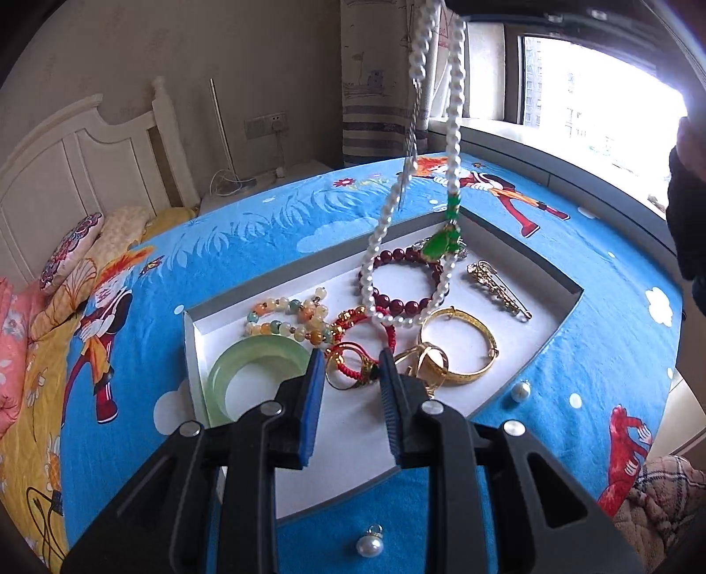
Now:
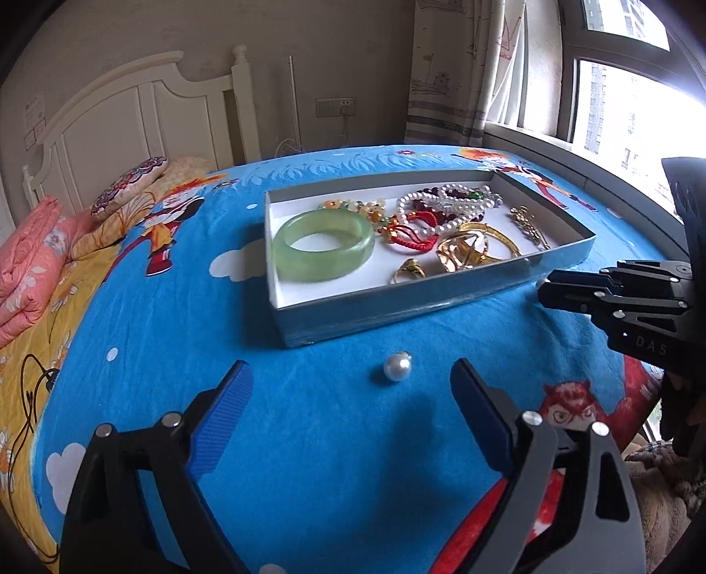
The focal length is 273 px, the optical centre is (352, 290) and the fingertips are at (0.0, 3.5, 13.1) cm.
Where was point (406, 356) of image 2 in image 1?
[376, 535]
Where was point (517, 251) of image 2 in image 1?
[493, 339]
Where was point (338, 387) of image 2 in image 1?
[318, 562]
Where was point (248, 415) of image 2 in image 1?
out of view
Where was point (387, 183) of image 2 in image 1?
[325, 262]
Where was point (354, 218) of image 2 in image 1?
[289, 347]
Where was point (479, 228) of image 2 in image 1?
[445, 314]
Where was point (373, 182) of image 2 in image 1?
[308, 264]
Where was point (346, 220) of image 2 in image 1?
[280, 348]
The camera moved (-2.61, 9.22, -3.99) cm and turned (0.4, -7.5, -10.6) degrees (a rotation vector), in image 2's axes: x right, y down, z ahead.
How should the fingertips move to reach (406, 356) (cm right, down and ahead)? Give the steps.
Same point in image 1: (376, 535)
Lens distortion: too large to triangulate
Depth ≈ 13.3 cm
Right of the camera = (x - centre x) * depth / focal length = (406 - 352) * 13.3 / 273 = 2.6 cm
Down from the camera = (y - centre y) * depth / focal length = (356 - 290) * 13.3 / 273 = 3.2 cm
Offset = (right, down, depth) - fingertips = (2.6, 3.2, 13.3) - (0.0, 3.5, 13.1) = (2.6, -0.3, 0.2) cm
Would the fingertips close on that exact spot? maybe
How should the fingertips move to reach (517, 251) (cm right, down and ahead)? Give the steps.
Same point in image 1: (493, 339)
Lens distortion: too large to triangulate
Depth ≈ 20.2 cm
Right of the camera ≈ 14.3 cm
Down from the camera ≈ -3.4 cm
Offset = (right, down, depth) - fingertips = (14.3, -3.4, 20.2) - (0.0, 3.5, 13.1) = (14.3, -6.9, 7.1) cm
Would the fingertips close on that exact spot? no
